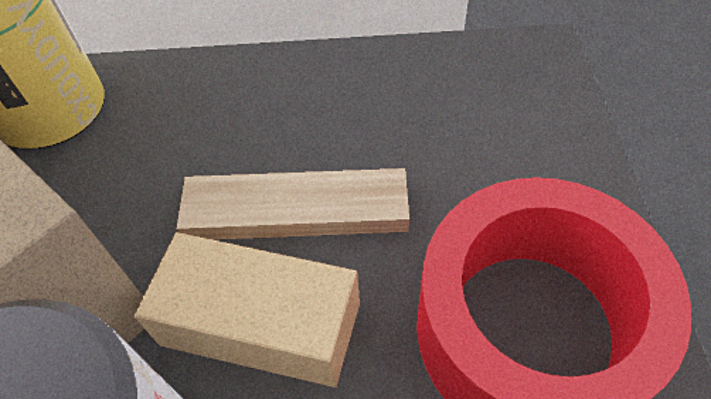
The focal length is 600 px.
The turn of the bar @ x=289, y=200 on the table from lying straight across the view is 1 degree.
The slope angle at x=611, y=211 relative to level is 0 degrees.
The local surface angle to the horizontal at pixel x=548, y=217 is 90 degrees.
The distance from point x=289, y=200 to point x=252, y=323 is 8 cm.
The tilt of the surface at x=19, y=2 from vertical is 0 degrees.
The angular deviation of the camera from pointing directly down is 34 degrees.
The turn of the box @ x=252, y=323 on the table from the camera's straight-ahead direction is 72 degrees.
